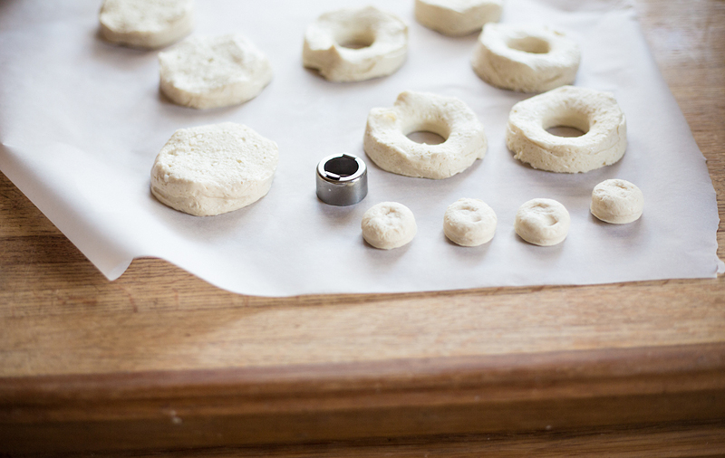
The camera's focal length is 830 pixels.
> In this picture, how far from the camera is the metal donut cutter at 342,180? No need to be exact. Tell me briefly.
Roughly 48 centimeters from the viewpoint.
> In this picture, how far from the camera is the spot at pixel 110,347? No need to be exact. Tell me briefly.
Roughly 41 centimeters from the viewpoint.
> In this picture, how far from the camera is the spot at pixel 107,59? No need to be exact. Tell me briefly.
Roughly 61 centimeters from the viewpoint.
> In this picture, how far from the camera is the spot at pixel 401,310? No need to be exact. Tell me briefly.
Roughly 43 centimeters from the viewpoint.
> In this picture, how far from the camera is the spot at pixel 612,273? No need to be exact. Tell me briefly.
Roughly 44 centimeters from the viewpoint.
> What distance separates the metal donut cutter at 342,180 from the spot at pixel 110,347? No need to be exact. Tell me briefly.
~16 centimeters
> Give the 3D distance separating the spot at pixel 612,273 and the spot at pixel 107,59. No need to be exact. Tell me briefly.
Close to 39 centimeters.
